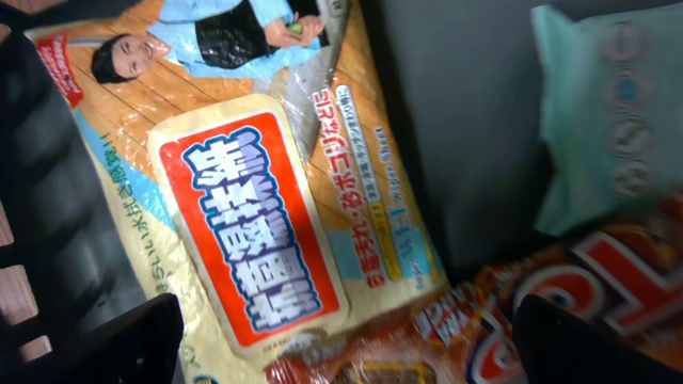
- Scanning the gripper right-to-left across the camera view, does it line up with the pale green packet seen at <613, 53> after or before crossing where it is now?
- before
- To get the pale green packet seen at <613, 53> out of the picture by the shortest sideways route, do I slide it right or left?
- right
